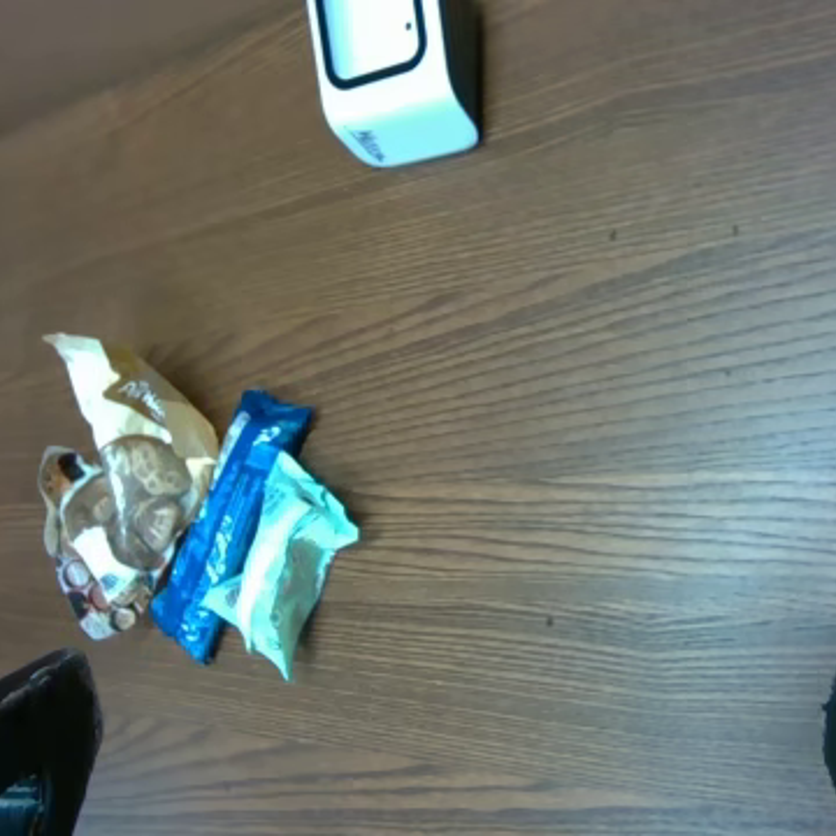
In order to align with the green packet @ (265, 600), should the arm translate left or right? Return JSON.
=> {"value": "left"}
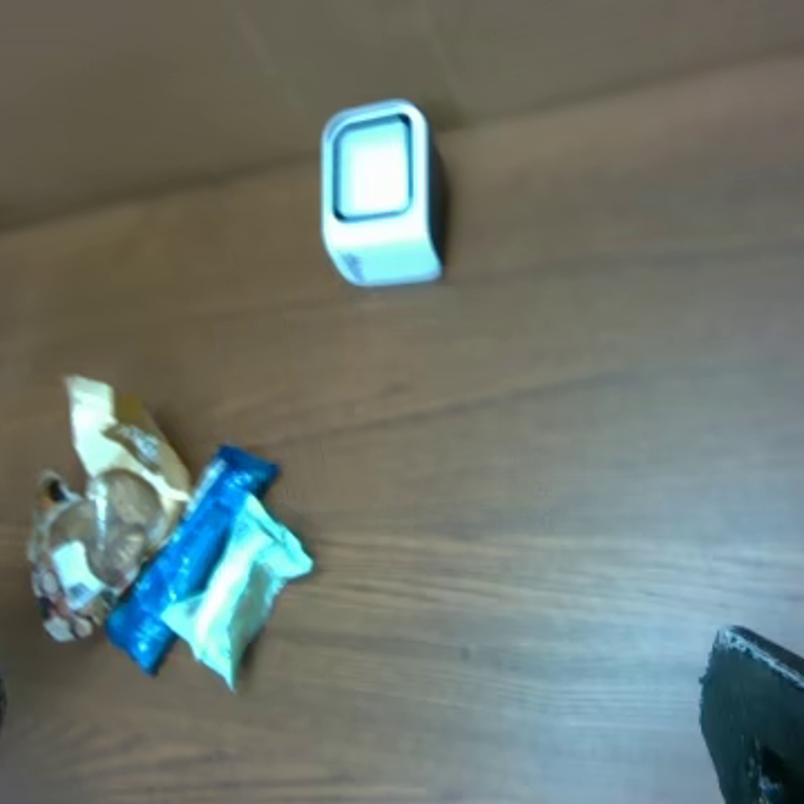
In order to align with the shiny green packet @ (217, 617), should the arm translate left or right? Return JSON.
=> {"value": "left"}
